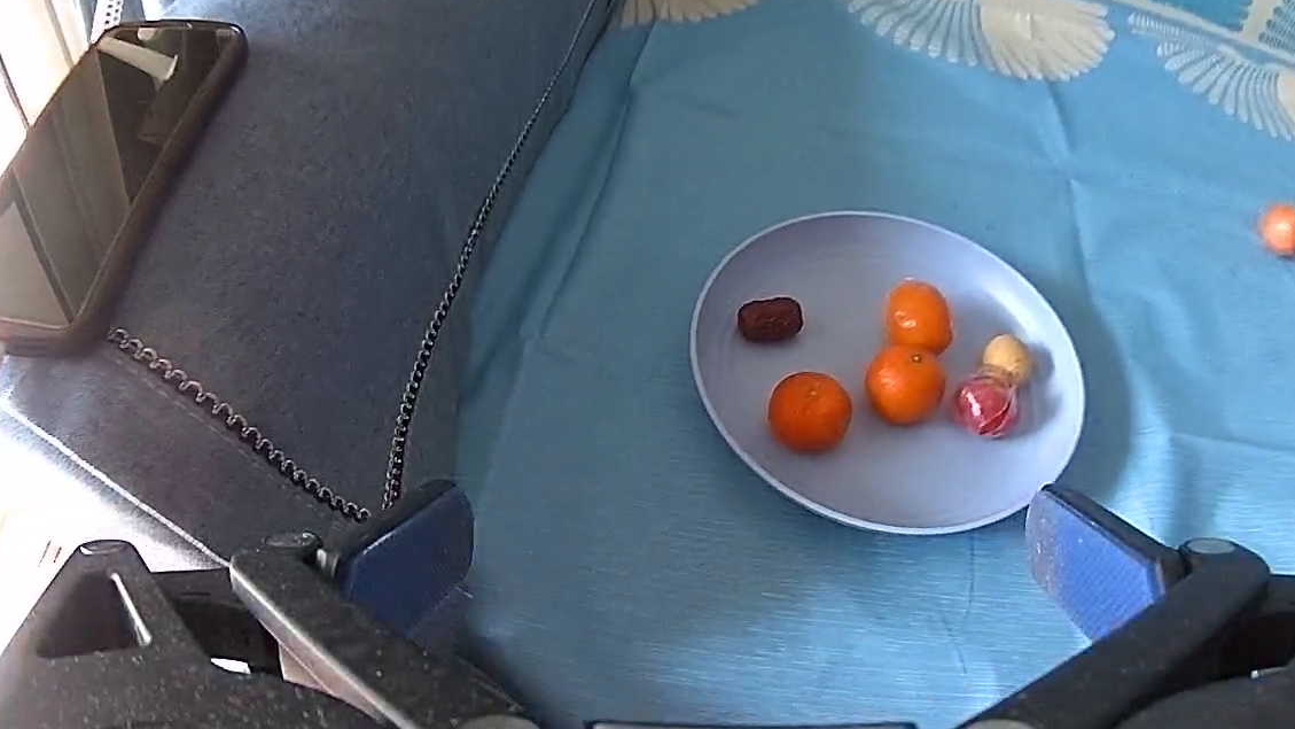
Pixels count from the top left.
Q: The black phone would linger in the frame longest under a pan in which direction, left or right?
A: left
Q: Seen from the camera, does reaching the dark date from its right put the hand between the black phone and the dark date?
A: no
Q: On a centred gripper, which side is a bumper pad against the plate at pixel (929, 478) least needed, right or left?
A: left
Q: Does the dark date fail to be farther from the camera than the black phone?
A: no
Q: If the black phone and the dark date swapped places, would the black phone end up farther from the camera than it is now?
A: yes
